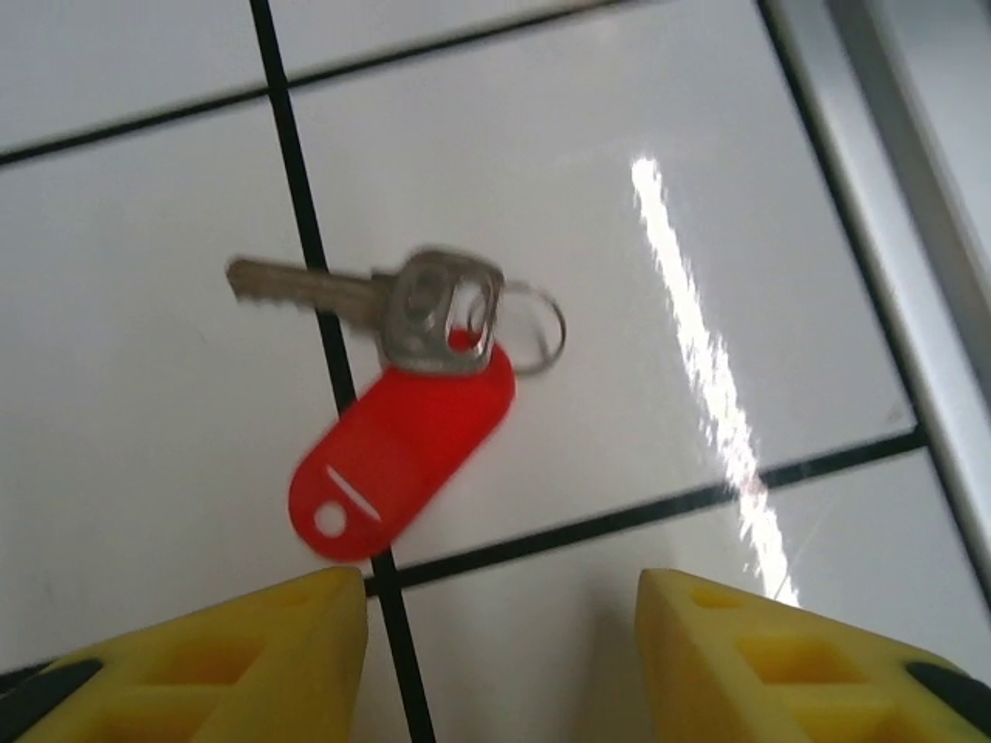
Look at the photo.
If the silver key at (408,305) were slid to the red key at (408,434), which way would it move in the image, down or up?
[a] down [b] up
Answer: [a]
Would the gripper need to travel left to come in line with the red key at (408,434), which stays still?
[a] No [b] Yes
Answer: [b]
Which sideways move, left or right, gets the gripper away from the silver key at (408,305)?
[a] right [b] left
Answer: [a]
